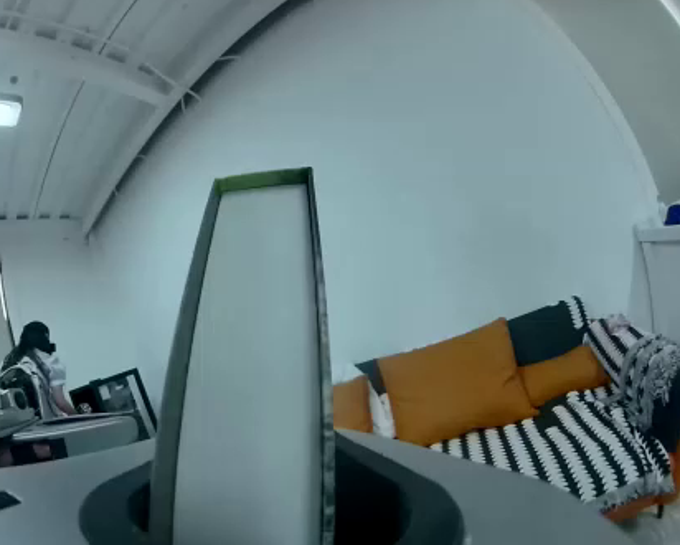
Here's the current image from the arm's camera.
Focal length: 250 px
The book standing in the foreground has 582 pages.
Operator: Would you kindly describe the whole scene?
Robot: A book with a dark cover stands upright in the foreground, with its page edges facing the camera. Behind it on the right is a sofa with orange and dark cushions and black-and-white striped blankets. On the left, a person in dark headwear is near a table and a dark-framed item, under a white ribbed ceiling.
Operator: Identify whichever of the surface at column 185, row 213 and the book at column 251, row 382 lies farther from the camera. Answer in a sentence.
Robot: Comparing how far the surface at column 185, row 213 and the book at column 251, row 382 are from the camera, the farther is the surface at column 185, row 213.
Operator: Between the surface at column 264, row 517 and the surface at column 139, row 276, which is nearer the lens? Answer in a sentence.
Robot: In the comparison between the surface at column 139, row 276 and the surface at column 264, row 517, the closer to the camera is the surface at column 264, row 517.
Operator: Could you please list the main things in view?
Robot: Book, sofa, cushions, striped blanket, person, framed item
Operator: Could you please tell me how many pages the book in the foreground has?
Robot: 582 pages
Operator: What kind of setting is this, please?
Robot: An indoor room with pale walls
